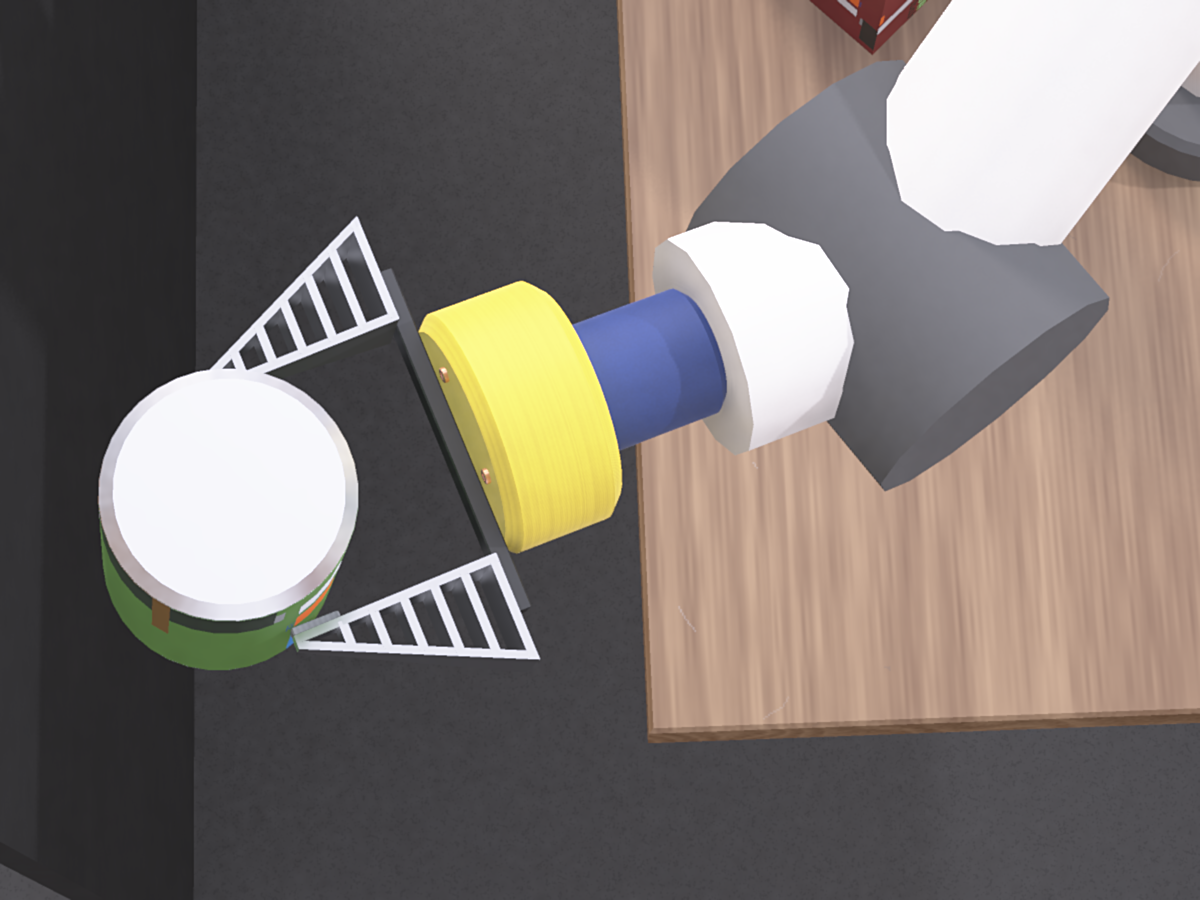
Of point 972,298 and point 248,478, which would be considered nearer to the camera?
point 248,478

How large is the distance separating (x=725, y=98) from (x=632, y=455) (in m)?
0.860

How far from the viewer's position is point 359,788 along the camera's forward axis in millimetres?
1982

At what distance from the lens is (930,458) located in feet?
2.844

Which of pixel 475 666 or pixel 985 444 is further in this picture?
pixel 985 444

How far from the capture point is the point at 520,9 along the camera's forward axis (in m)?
2.152

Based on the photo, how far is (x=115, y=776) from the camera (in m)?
1.652

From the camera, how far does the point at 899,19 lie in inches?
47.37

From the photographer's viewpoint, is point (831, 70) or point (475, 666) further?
point (831, 70)

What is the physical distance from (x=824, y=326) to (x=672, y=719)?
1.163 feet

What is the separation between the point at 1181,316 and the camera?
1.180 metres

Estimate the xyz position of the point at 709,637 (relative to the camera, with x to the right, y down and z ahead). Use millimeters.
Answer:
(48, 82, 1141)

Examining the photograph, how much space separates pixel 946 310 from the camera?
80.6cm

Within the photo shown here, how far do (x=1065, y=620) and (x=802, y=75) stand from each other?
27.9 cm

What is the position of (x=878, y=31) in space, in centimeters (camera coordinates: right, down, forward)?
(12.6, -19.0, 118.8)

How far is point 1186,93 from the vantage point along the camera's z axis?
117.1cm

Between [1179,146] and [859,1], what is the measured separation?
0.513ft
